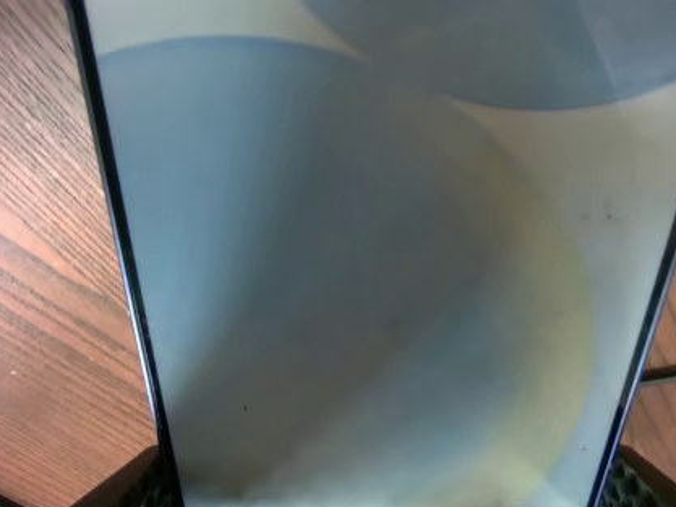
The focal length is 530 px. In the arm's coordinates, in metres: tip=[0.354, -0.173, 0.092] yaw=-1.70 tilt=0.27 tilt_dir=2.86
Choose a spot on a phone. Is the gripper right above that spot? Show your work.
Phone: at (404, 169)
Going straight down, the gripper lands at: (365, 478)
Gap right in the picture ≈ 0.005 m
Gap up in the picture ≈ 0.057 m
Picture right, in the arm's axes = (cos(yaw), sin(yaw)) = (cos(-1.70), sin(-1.70)) = (-0.129, -0.992)
Picture up, in the arm's axes = (-sin(yaw), cos(yaw)) = (0.992, -0.129)
Move = gap right × picture right + gap up × picture up = 0.005 × (-0.129, -0.992) + 0.057 × (0.992, -0.129) = (0.056, -0.012) m
Goal = tip + move = (0.354, -0.173) + (0.056, -0.012) = (0.410, -0.185) m
Distance to move = √(0.056² + (-0.012)²) = 0.057 m
Lined up (within 0.02 m)? 0.057 ≥ 0.02, so no
